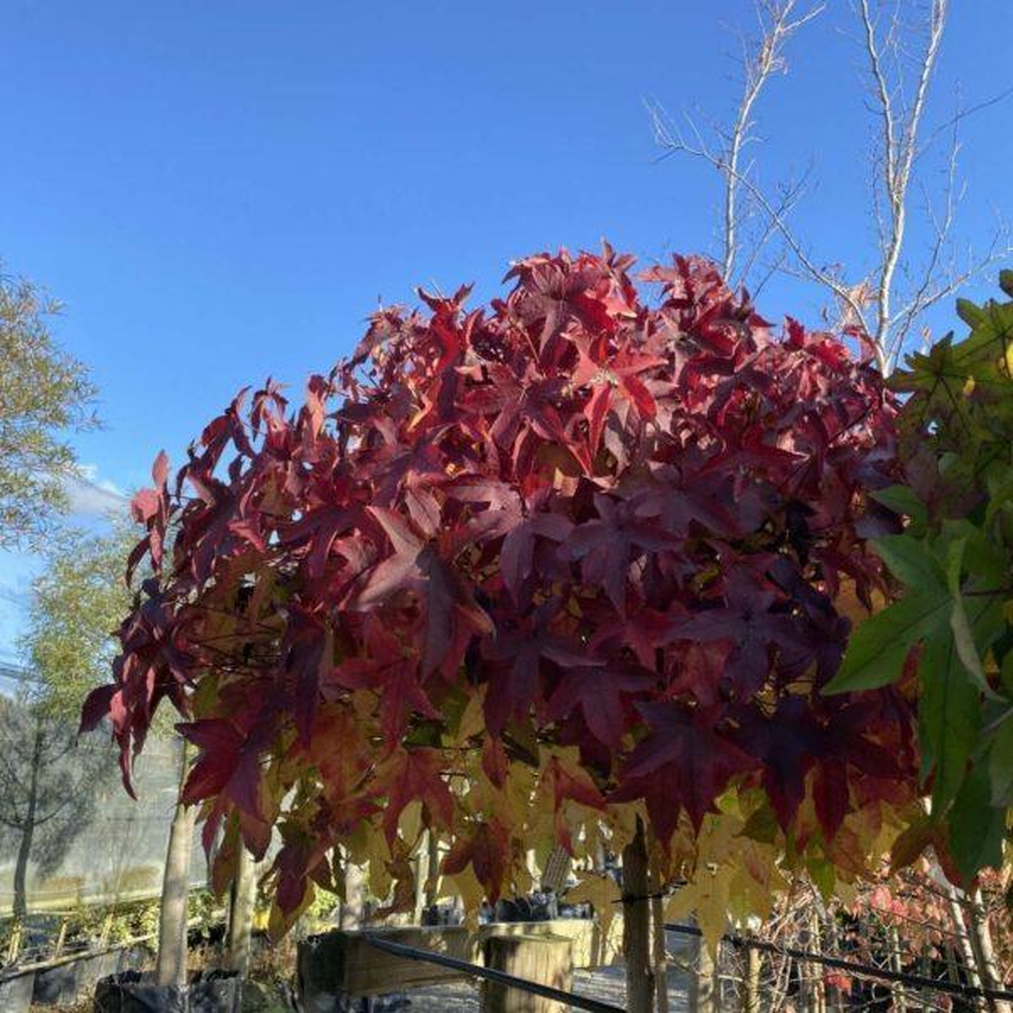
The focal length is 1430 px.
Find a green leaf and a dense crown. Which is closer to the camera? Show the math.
Green leaf: pixel (946, 718), depth ≈ 129.4 cm
Dense crown: pixel (524, 585), depth ≈ 148.6 cm
Compare the depths: 129.4 < 148.6
Closer: green leaf
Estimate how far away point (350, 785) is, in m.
1.654
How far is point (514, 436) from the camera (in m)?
1.584
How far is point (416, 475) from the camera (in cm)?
151.2
